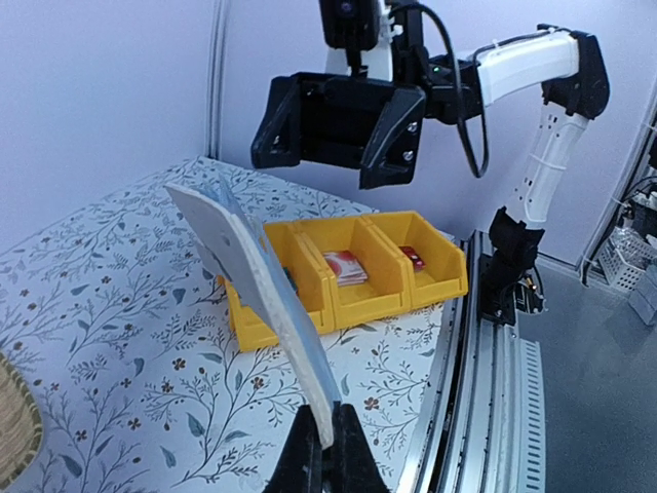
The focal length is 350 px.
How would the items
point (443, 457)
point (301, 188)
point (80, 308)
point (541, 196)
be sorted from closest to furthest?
point (443, 457) < point (80, 308) < point (541, 196) < point (301, 188)

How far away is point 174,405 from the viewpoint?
32.3cm

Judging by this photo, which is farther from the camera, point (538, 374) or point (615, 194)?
point (615, 194)

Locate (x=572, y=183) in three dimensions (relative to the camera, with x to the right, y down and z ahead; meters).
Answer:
(0.538, -0.127, 0.626)

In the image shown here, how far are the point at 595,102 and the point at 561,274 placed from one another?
1.438 ft

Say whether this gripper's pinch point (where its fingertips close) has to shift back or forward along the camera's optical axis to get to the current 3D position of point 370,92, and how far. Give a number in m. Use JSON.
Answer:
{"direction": "forward", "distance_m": 0.130}

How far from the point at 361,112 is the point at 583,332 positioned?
1.929 ft

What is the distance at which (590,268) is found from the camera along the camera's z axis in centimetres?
67.1

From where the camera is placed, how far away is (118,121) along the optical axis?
2.039ft

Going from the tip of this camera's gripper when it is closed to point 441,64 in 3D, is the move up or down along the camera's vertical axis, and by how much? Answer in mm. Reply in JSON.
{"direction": "up", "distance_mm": 238}

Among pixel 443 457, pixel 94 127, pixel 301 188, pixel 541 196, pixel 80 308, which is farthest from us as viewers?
pixel 301 188

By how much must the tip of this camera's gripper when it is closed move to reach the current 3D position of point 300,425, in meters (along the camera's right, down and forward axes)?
(-0.007, -0.006, -0.015)

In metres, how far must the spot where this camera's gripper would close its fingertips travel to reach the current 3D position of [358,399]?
0.31

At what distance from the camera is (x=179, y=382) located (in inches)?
13.71

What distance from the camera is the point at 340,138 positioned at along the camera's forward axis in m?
0.25

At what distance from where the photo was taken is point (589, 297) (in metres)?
0.61

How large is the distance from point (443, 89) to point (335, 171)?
547mm

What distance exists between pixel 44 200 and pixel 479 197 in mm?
912

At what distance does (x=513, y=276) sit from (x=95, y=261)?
0.69m

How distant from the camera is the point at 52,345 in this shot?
13.31 inches

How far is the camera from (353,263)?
1.850 feet

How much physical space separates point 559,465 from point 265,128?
1.558 feet

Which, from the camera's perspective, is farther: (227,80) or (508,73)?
(227,80)

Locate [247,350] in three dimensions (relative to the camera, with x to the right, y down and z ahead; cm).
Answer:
(-8.8, 12.5, 38.2)

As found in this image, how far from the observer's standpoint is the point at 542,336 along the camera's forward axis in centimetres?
49.1

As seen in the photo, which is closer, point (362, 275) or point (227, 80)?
point (362, 275)

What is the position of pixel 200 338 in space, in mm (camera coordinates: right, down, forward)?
(-155, 121, 408)
